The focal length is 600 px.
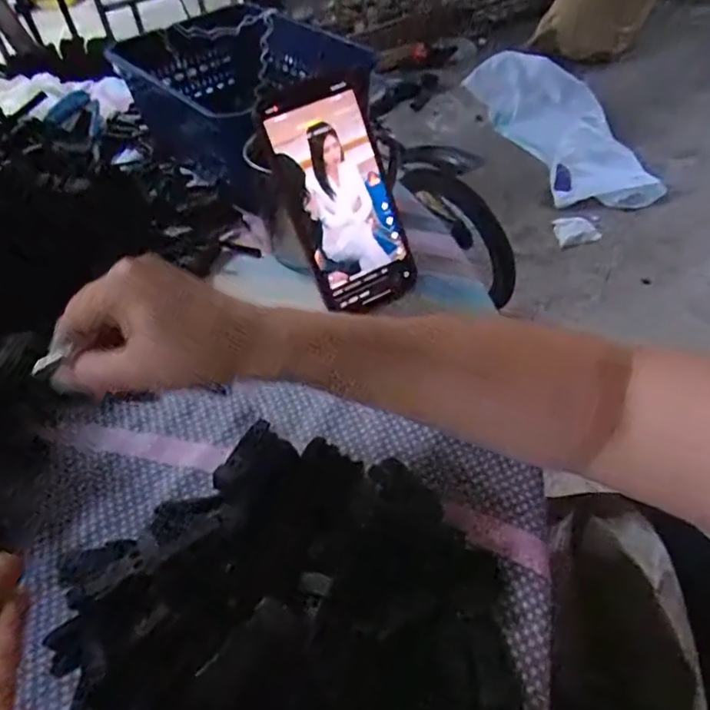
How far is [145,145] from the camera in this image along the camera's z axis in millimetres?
651

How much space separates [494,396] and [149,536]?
7.74 inches

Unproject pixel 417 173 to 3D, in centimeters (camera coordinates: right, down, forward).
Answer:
(14.0, -40.7, 134.6)

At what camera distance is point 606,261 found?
1.708 meters

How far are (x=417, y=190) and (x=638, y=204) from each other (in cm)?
82.8

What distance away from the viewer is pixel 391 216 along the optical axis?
43.8 cm

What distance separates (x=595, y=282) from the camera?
167.5 centimetres

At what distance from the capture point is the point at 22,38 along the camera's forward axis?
85.13 inches

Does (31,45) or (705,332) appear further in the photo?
(31,45)

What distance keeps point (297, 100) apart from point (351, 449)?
234 millimetres

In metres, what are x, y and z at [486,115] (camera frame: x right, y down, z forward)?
(0.506, -0.919, 2.309)

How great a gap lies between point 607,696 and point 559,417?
0.319 meters

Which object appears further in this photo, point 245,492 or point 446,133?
point 446,133

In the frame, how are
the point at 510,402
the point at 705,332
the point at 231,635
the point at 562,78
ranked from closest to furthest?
the point at 231,635
the point at 510,402
the point at 705,332
the point at 562,78

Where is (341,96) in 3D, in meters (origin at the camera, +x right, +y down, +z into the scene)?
(-0.009, -0.176, 0.409)

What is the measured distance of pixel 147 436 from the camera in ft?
1.261

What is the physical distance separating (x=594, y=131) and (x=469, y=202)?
3.490 ft

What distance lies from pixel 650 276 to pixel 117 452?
164.1cm

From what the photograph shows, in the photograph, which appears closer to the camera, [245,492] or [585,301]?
[245,492]

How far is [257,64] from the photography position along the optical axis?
692mm

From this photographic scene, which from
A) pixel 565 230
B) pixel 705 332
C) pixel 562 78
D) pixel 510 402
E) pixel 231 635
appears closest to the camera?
pixel 231 635

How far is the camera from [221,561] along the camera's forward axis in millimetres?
299

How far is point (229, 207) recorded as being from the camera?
556 mm
